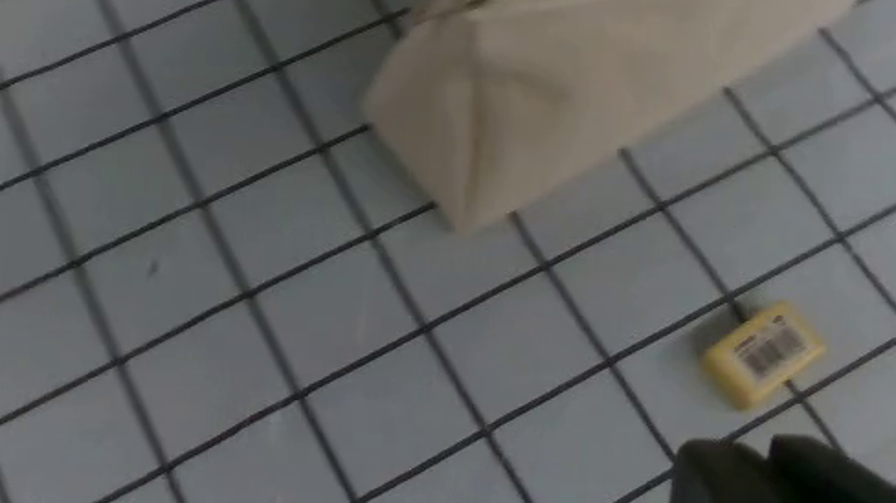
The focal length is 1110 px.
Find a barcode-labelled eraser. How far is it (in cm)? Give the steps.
Pixel: (773, 346)
Edges: (742, 326), (784, 381)
Size in pixels = √((784 − 742)² + (381 − 326)²) = 69 px
Real size ≈ 2.3 cm
Depth = focal length × real size / size in pixels = 1110 × 2.3 / 69 = 37.0 cm
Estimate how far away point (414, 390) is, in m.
0.40
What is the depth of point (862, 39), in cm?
46.2
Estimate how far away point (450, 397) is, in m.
0.39
